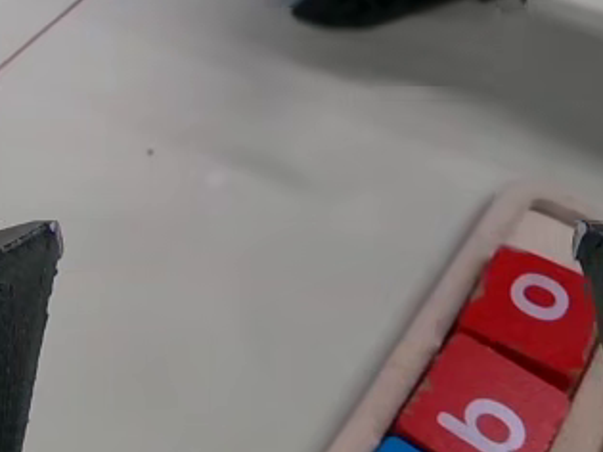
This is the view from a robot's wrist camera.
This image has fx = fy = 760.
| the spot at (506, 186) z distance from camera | 0.223 m. |
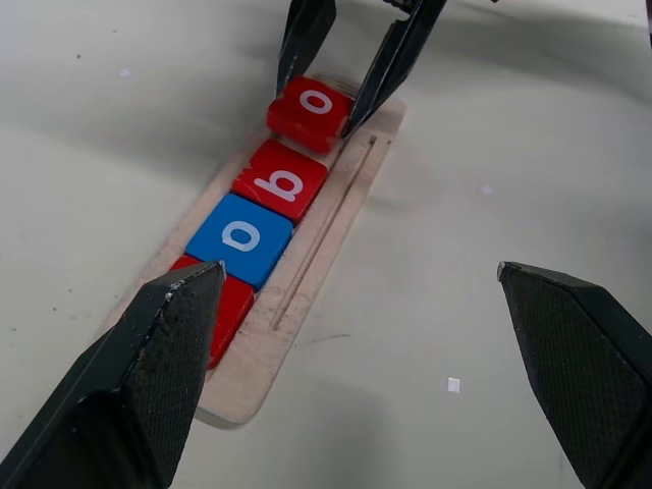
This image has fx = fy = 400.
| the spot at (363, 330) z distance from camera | 0.146 m. |
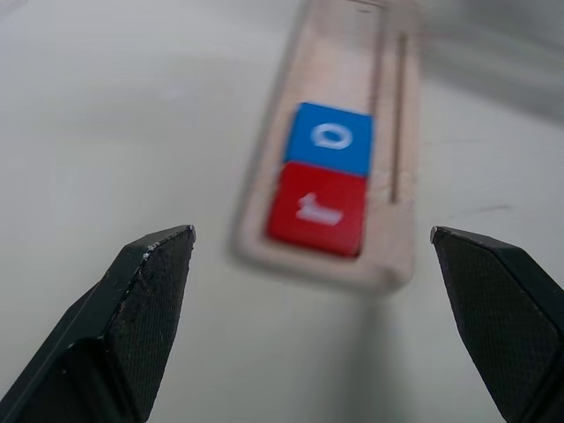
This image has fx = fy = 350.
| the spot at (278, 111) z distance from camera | 0.150 m. |
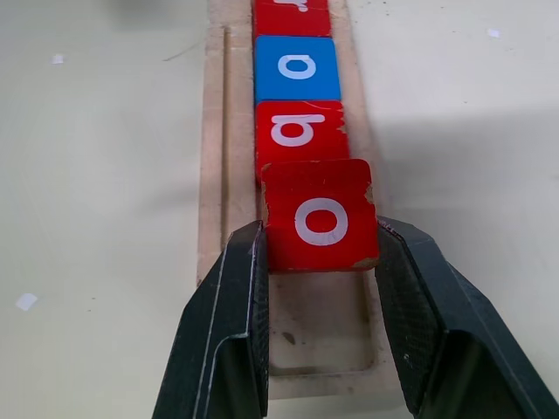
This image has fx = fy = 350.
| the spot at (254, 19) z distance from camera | 0.139 m. |
